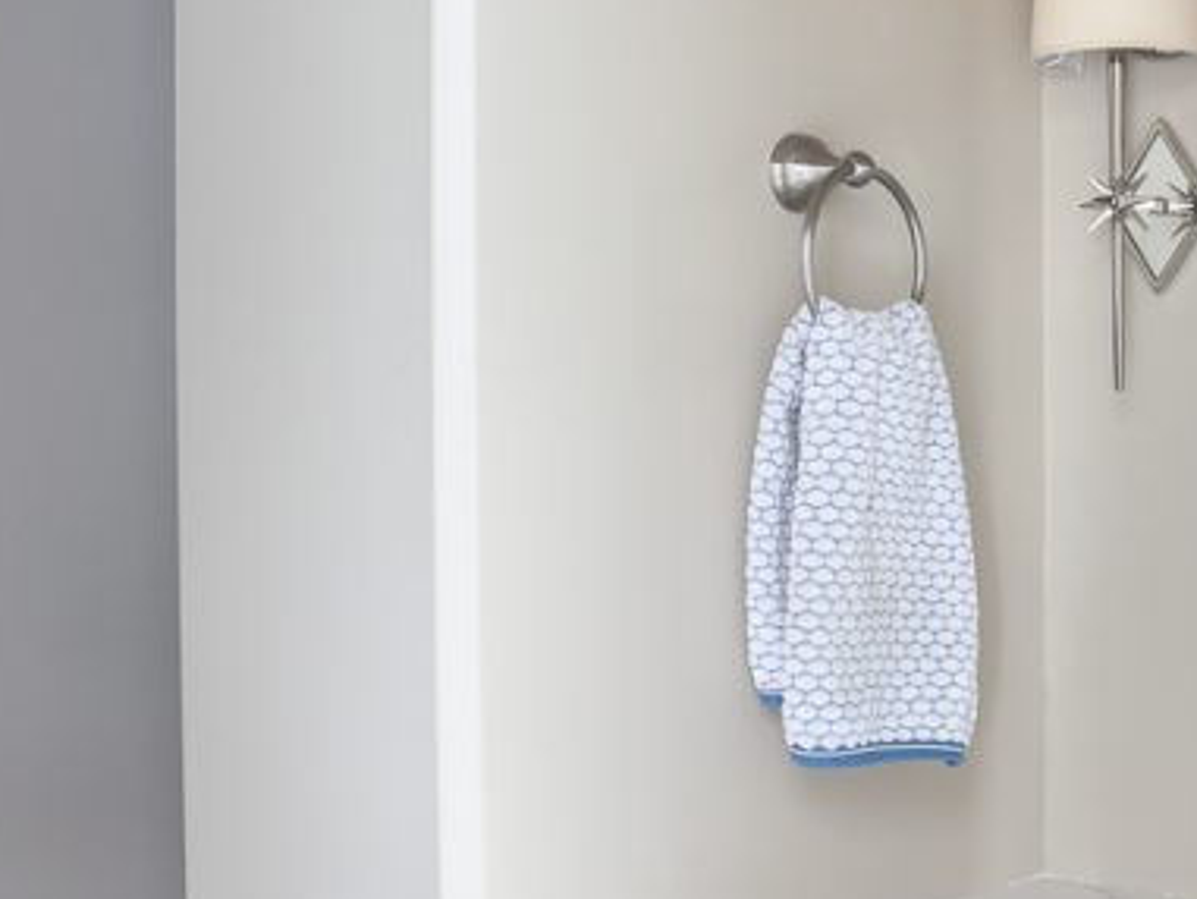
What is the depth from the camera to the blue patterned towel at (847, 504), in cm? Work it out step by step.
Edges: (859, 306), (859, 766)
Real size parallel to the image plane ≈ 35.6 cm
Size in pixels = 766 − 306 = 460 px
Focal length ≈ 2370 px
Depth = focal length × real size ÷ size in pixels = 2370 × 35.6 ÷ 460 = 183.4 cm
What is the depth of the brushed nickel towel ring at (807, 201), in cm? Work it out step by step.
Edges: (783, 136), (923, 303)
Real size parallel to the image plane ≈ 17.1 cm
Size in pixels = √((923 − 783)² + (303 − 136)²) = 218 px
Depth = focal length × real size ÷ size in pixels = 2370 × 17.1 ÷ 218 = 185.9 cm
